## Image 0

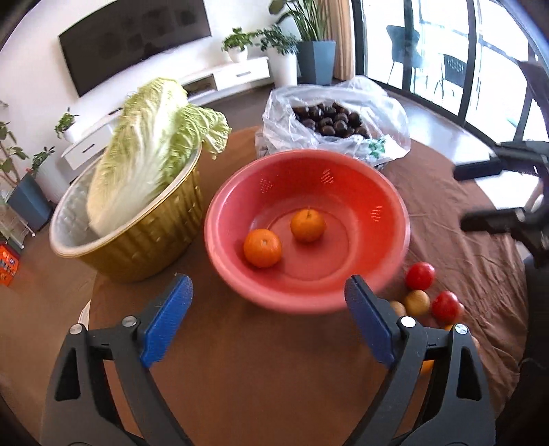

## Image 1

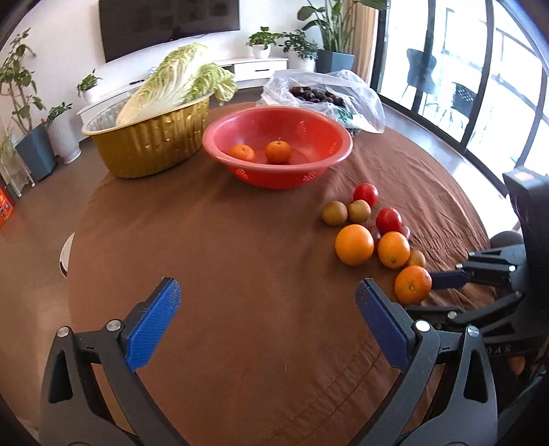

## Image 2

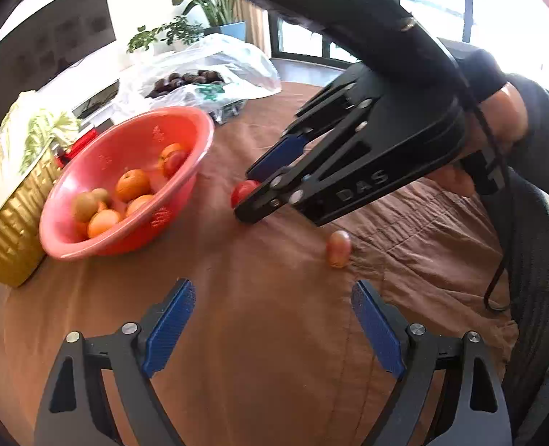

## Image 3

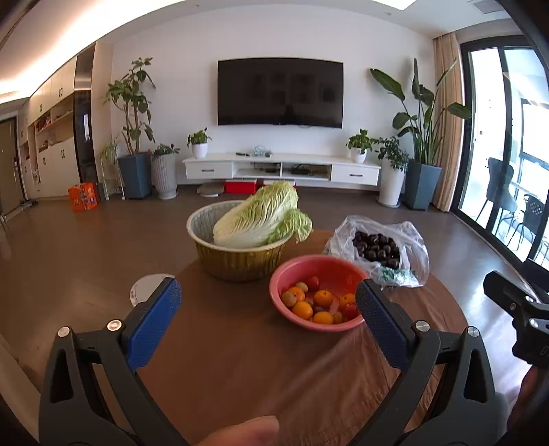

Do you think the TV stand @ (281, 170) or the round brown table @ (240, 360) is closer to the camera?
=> the round brown table
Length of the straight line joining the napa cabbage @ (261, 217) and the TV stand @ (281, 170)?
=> 1700 mm
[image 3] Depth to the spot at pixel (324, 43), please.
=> 1643 mm
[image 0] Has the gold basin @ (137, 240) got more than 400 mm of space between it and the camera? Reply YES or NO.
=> NO
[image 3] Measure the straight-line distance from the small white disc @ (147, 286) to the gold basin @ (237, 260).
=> 433 mm
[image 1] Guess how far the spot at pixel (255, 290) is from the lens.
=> 176 mm
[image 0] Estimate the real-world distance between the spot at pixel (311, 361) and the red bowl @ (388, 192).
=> 181 mm
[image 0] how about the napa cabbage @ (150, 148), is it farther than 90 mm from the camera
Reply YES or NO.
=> YES
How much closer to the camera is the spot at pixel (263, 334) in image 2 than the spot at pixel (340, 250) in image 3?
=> 317 mm
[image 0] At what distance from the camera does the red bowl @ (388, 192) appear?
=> 193 mm
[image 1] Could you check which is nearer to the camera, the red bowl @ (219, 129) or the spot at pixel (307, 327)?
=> the spot at pixel (307, 327)
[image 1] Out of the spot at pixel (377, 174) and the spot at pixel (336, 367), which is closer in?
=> the spot at pixel (336, 367)
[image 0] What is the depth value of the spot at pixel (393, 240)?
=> 160 mm
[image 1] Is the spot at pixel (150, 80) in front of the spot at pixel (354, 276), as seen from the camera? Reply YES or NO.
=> NO
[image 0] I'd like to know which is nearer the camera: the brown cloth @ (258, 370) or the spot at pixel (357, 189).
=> the brown cloth @ (258, 370)
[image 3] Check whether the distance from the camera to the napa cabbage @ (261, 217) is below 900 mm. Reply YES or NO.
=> YES
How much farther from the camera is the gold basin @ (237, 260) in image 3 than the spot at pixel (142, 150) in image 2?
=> 179 mm
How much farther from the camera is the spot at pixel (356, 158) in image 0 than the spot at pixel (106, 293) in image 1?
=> 65 mm
